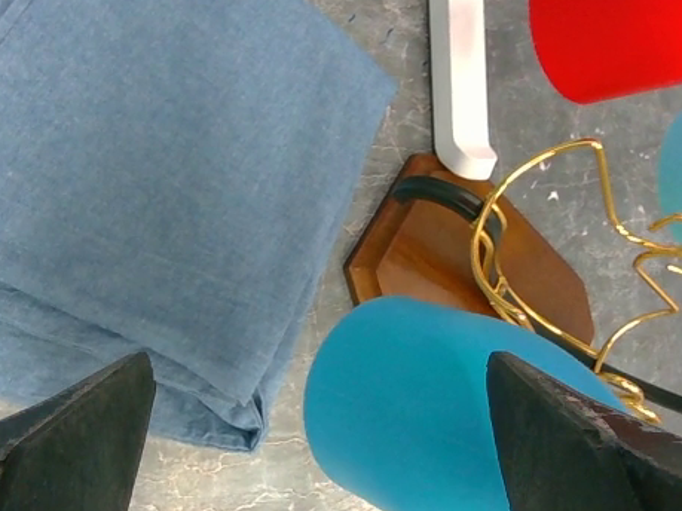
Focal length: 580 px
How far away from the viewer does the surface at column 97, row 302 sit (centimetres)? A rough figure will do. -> 26
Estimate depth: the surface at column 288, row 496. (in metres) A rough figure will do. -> 0.33
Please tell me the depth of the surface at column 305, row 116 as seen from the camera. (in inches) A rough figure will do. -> 13
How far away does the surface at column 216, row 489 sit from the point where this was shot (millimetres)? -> 308
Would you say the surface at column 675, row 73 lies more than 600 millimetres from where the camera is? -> Nope
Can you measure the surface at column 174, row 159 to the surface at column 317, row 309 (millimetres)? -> 118
